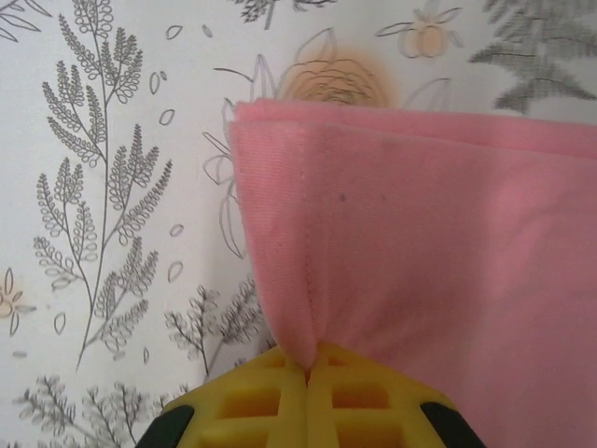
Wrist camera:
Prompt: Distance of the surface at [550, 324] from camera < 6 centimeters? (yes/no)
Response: No.

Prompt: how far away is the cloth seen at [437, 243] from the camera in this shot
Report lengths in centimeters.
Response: 12.8 centimeters.

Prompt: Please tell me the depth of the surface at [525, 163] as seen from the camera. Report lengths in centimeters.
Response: 13.4 centimeters.

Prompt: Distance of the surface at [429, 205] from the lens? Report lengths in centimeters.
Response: 12.5 centimeters.

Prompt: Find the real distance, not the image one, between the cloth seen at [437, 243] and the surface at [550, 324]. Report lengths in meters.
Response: 0.068 meters.

